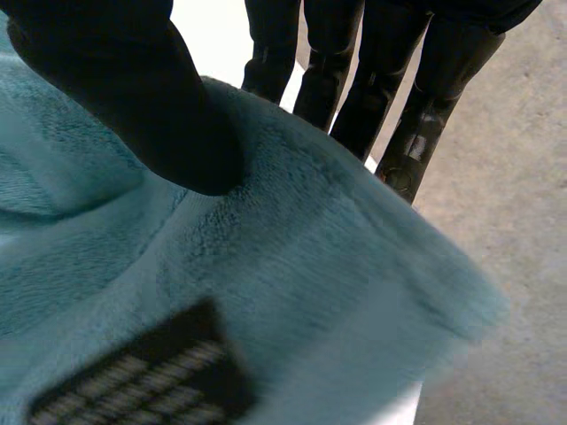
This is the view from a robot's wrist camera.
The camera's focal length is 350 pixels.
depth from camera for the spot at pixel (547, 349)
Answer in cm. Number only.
61.2
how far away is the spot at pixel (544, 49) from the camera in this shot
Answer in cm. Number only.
45.4
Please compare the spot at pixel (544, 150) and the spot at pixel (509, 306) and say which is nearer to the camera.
spot at pixel (544, 150)
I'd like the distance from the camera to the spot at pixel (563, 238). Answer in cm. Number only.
53.1
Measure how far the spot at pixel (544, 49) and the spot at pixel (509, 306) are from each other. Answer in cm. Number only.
42.0
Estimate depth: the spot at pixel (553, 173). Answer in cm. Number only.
50.5
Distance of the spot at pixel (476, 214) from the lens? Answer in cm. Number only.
57.9
